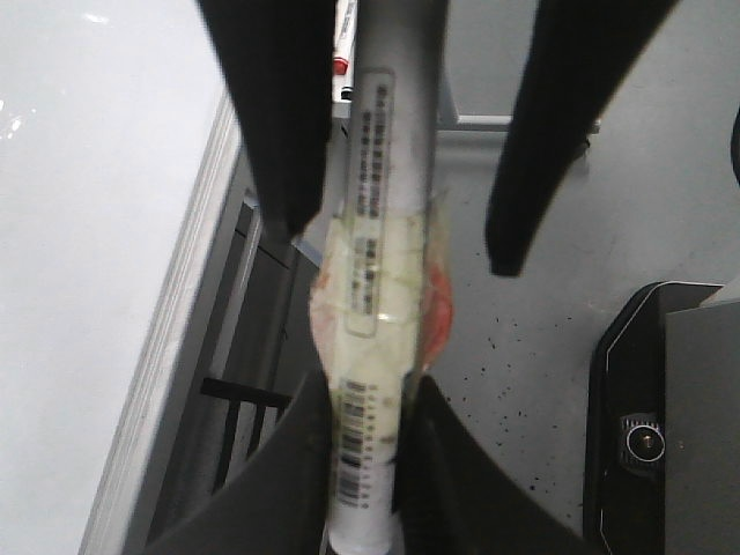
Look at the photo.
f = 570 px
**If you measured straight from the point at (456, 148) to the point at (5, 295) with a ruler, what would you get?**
approximately 41.5 inches

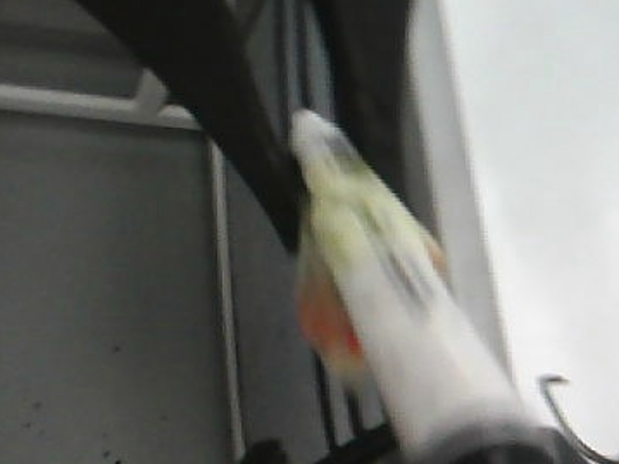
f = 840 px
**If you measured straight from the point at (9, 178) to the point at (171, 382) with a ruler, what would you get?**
approximately 13.7 inches

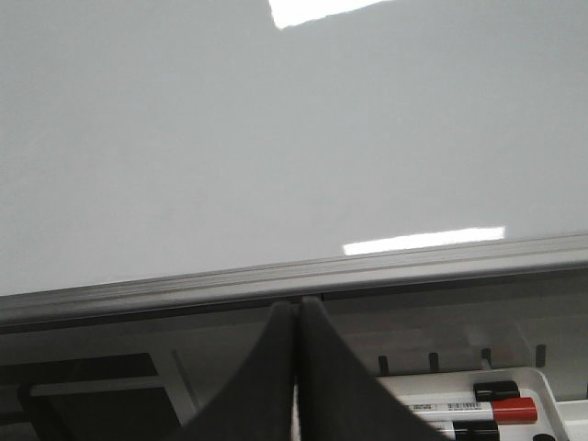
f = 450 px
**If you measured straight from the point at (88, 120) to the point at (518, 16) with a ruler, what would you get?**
approximately 11.8 inches

